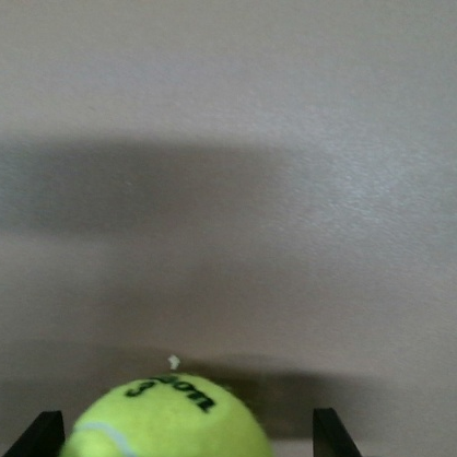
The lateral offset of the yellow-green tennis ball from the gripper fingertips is 0.3 cm left.
